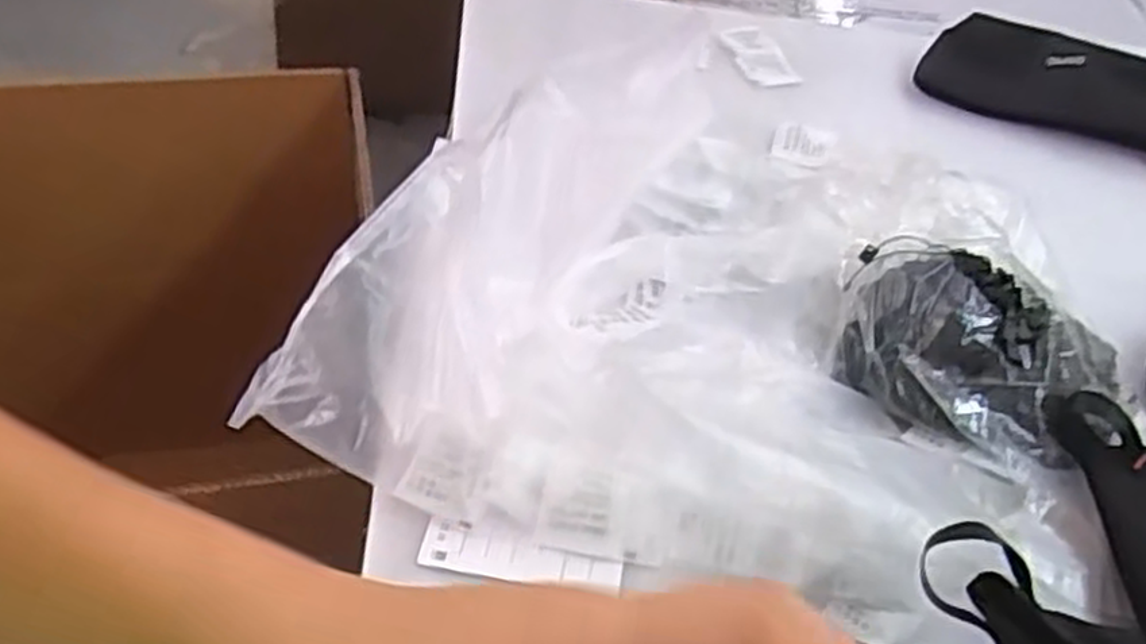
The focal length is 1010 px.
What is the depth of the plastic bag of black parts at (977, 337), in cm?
51.6
